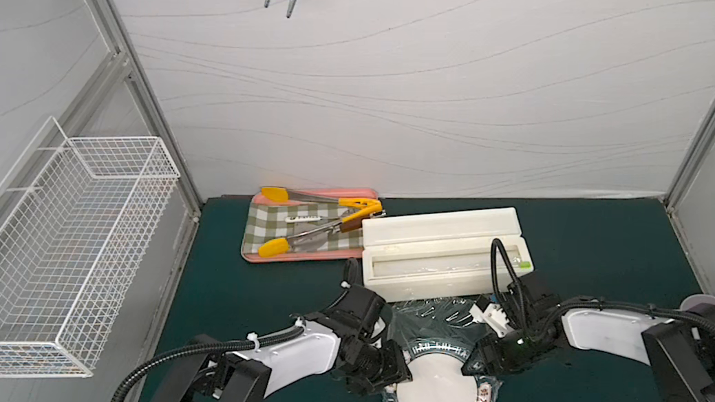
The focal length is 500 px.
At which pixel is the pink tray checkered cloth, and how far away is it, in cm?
(306, 226), 117.2 cm
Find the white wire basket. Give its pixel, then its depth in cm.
(30, 287), 68.0 cm
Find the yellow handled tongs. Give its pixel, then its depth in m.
(351, 213), 1.164 m
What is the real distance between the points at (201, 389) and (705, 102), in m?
1.109
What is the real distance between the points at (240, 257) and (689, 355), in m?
0.884
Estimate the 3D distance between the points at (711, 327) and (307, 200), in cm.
92.4
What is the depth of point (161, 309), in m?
1.082
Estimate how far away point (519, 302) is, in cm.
81.2
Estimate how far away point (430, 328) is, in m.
0.983
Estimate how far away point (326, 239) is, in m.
1.146
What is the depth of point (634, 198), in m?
1.282
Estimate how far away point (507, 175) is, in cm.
121.7
